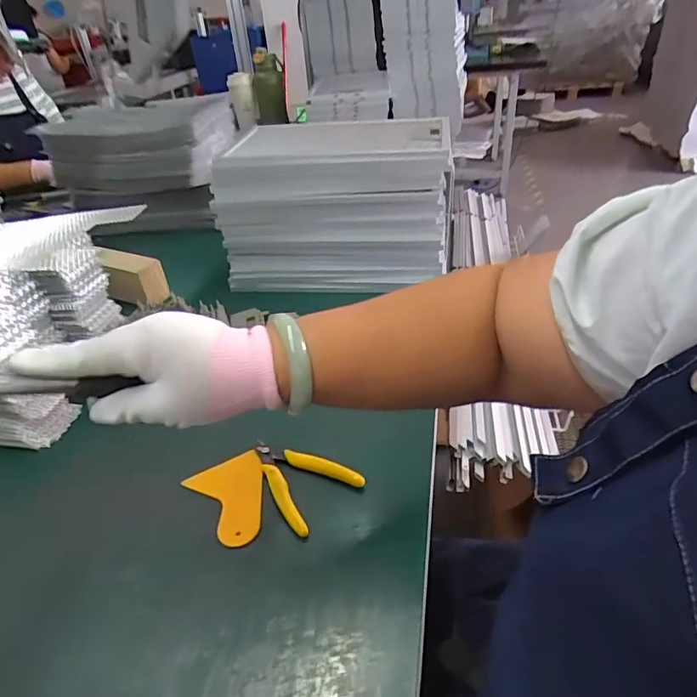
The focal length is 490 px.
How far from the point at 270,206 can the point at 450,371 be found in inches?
16.95

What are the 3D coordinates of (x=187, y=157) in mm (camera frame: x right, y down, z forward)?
(-300, -356, 911)

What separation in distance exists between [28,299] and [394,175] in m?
0.479

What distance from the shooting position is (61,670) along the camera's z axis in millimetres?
351

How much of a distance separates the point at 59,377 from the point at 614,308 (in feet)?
1.059

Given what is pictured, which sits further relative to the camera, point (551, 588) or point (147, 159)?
point (147, 159)

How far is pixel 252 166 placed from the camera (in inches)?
26.31

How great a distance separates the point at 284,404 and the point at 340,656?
0.609ft

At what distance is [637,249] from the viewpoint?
0.255m

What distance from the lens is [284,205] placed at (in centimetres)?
69.3

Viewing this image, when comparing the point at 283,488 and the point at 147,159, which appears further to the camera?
the point at 147,159

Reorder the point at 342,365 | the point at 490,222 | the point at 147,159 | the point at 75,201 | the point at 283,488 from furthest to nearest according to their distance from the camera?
1. the point at 490,222
2. the point at 75,201
3. the point at 147,159
4. the point at 283,488
5. the point at 342,365

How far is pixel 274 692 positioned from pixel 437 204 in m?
0.569

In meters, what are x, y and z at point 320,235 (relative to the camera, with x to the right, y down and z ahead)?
(-0.040, -0.163, 0.708)

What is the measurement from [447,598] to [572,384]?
9.35 inches

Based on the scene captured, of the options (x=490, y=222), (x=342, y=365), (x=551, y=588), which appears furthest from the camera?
(x=490, y=222)

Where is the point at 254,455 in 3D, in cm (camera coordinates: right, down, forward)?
(-9.5, 10.8, 49.5)

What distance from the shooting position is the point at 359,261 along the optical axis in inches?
28.57

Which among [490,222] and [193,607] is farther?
[490,222]

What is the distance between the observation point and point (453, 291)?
0.357 meters

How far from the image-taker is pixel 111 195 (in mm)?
1023

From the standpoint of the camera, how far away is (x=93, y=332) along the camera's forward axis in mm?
613

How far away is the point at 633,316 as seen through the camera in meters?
0.253
